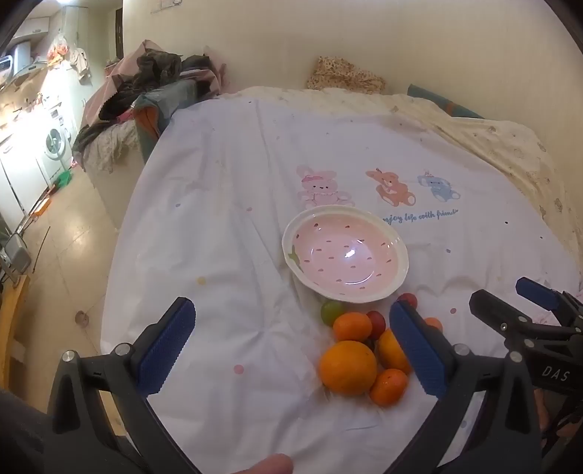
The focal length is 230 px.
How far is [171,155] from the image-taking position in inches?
16.36

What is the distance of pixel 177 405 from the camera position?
0.163m

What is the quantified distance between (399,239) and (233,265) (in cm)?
27.0

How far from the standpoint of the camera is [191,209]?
377 mm

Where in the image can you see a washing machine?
[54, 144]

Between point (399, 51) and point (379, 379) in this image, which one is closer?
point (379, 379)

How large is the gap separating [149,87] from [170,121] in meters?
0.354

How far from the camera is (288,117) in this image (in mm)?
724

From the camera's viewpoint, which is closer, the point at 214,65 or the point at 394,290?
the point at 394,290

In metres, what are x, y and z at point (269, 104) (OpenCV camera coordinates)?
(-0.082, -0.500, 0.761)

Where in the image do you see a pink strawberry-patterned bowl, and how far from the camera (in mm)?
(346,252), 367 mm

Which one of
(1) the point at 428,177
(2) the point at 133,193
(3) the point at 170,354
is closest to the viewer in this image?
(3) the point at 170,354

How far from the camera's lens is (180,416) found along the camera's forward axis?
0.155 meters

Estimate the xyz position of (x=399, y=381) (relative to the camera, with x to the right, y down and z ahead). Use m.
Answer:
(0.112, 0.150, 0.183)

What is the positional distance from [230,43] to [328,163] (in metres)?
1.326

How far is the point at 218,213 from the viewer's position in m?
0.373

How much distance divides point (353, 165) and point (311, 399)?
1.697 feet

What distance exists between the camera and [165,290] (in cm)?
25.7

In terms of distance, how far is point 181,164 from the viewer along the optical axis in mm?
432
